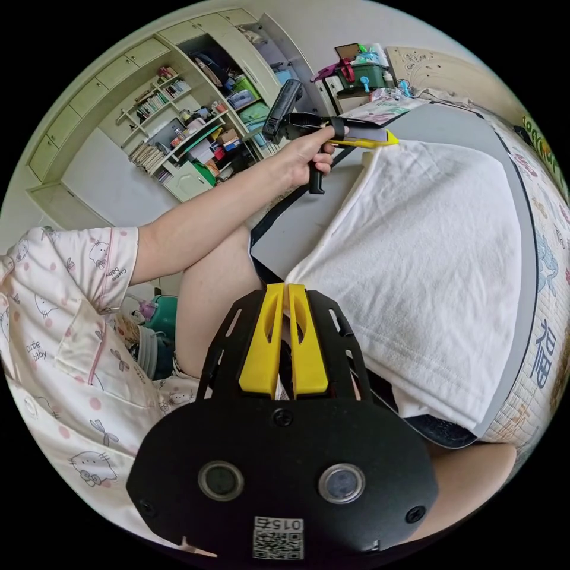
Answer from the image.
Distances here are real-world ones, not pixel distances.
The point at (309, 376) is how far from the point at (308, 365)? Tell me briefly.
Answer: Roughly 0.5 centimeters.
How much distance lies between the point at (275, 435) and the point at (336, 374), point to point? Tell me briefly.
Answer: Somewhere around 3.5 centimeters.
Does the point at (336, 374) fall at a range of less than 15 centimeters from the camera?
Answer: Yep
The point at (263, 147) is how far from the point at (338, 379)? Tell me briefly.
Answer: ~256.9 centimeters
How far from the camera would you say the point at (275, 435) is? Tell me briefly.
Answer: 3.9 centimeters.
